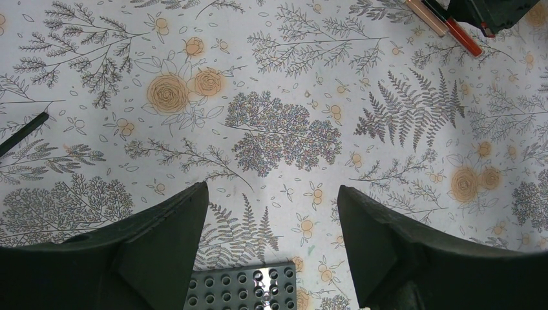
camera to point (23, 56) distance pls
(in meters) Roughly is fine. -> It's about 0.25 m away.
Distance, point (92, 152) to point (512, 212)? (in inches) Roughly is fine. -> Around 20 in.
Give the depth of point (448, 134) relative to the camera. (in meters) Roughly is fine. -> Approximately 0.35 m.
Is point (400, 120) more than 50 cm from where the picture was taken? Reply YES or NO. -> NO
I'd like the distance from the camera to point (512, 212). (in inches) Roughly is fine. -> Approximately 14 in.
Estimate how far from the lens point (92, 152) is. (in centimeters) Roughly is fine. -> 26 cm, roughly.
